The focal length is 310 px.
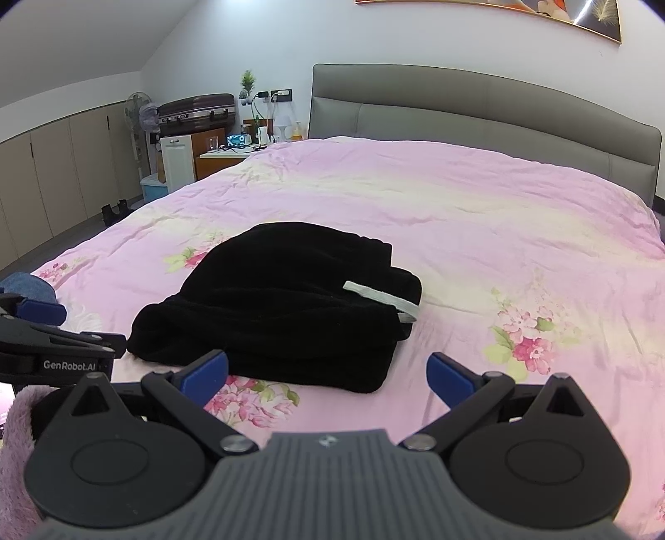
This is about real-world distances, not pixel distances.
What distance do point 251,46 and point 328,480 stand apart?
2823 millimetres

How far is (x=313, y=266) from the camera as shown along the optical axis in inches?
16.73

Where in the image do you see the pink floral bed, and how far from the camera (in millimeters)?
(478,216), 727 millimeters

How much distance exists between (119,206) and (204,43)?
1956mm

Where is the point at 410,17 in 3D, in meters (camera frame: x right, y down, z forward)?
(0.497, -1.605, 1.363)

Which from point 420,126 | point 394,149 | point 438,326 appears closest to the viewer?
point 438,326

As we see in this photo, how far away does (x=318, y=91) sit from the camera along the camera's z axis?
1.694 meters

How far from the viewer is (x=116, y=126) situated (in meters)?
2.872

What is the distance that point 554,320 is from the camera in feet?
1.319

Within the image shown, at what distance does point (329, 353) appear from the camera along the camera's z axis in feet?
1.078

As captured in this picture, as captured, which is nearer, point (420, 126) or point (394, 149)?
point (394, 149)

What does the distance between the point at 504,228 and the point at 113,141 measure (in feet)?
13.581

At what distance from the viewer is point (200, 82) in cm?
240.8

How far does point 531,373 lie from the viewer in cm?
32.0

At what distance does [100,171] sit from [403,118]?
11.611 feet

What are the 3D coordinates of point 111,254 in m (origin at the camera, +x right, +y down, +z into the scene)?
(-0.502, -0.057, 0.595)

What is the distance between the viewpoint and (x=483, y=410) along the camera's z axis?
0.068 m

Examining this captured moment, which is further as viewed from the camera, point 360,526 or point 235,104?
point 235,104

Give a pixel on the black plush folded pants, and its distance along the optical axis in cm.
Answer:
(279, 303), 36.6 cm
